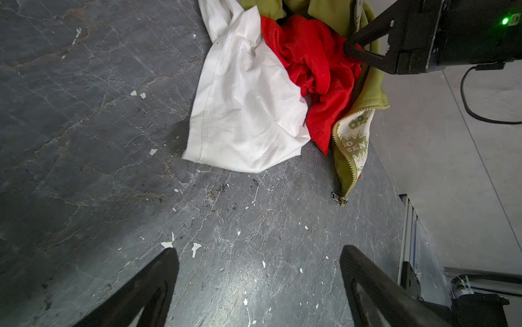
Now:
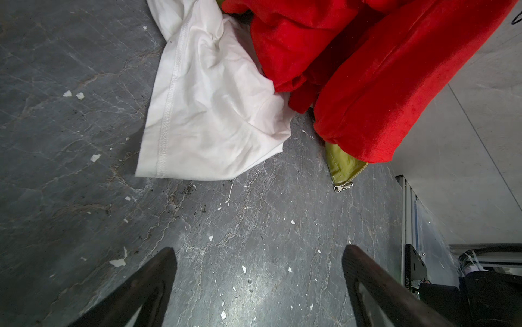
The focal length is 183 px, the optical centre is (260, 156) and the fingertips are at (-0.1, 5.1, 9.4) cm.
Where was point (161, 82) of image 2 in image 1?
[205, 78]
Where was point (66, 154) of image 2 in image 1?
[131, 146]
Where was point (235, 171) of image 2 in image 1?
[261, 166]
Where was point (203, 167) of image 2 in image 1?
[236, 159]
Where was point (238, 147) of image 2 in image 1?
[265, 145]
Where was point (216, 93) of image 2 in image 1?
[249, 94]
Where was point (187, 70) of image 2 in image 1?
[227, 70]
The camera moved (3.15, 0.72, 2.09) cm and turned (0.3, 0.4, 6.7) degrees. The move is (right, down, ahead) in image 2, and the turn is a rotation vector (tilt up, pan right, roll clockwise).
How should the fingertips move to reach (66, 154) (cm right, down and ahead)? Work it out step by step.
Match in image 1: (131, 146)
Lens distortion: small
With the camera's turn undone = (131, 146) rotated by (-0.3, -0.4, -6.7) degrees = (129, 162)
Shift in x = 129 - 66 = 63 px
Pixels from centre = 129 - 260 = -131 px
Depth = (focal length × move right - pixels from centre × move ahead) / shift = (183 × 3.15 - (-131) × 2.09) / 63 = (576.45 - (-273.79)) / 63 = 850.24 / 63 = 13.5 cm
Right of the camera = (x - centre x) × depth / focal length = (66 - 260) × 13.5 / 183 = -14.3 cm
Down from the camera = (y - centre y) × depth / focal length = (154 - 156) × 13.5 / 183 = -0.1 cm
From the fingertips = (right, down, depth) - fingertips = (-14.3, -0.1, 13.5) - (-0.1, 5.1, 9.4) = (-14.2, -5.2, 4.1) cm
Between the fingers? no
